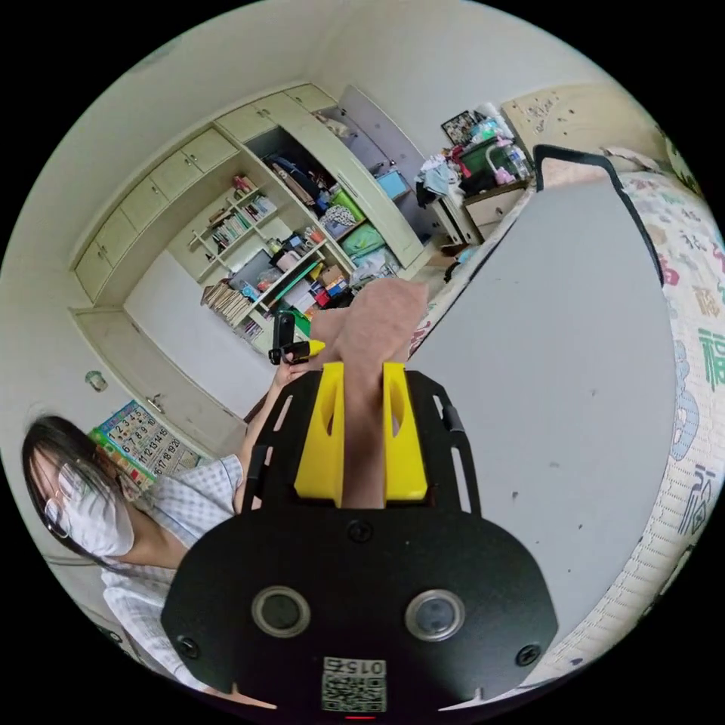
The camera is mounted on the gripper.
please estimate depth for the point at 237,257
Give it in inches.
Close to 81.5 in.
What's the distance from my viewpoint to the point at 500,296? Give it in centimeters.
Somewhere near 39.9 cm.
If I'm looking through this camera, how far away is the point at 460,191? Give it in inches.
54.5 in or so.
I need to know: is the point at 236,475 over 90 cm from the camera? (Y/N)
N
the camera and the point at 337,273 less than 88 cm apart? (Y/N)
N
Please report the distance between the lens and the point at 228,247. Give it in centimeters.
Estimated at 189.9 cm.
